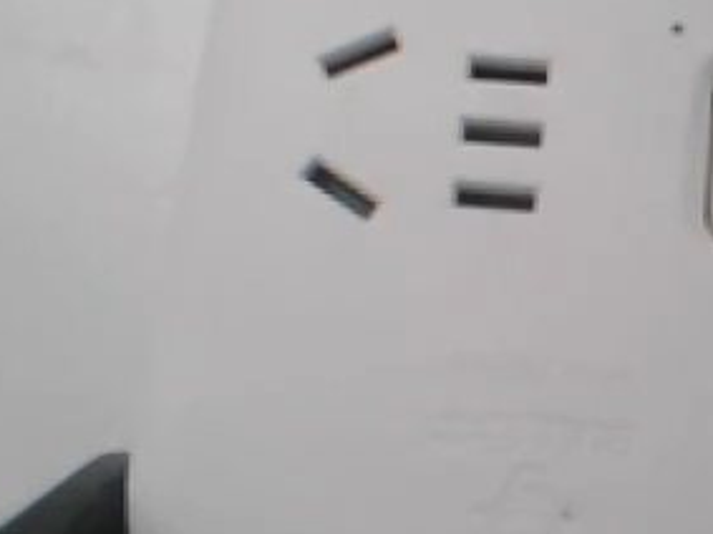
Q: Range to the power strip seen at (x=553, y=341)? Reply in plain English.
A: I'd estimate 4.4 inches.
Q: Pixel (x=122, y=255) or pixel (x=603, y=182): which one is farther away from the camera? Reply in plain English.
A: Pixel (x=122, y=255) is further away.
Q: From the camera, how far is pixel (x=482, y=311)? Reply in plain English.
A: That's 4.4 inches.
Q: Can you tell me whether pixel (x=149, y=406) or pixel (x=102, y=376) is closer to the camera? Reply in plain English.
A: Closer: pixel (x=149, y=406)
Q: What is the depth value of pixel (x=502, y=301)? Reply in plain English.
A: Roughly 4.4 inches from the viewpoint.
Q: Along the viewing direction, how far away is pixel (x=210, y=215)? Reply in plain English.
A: 4.7 inches, roughly.
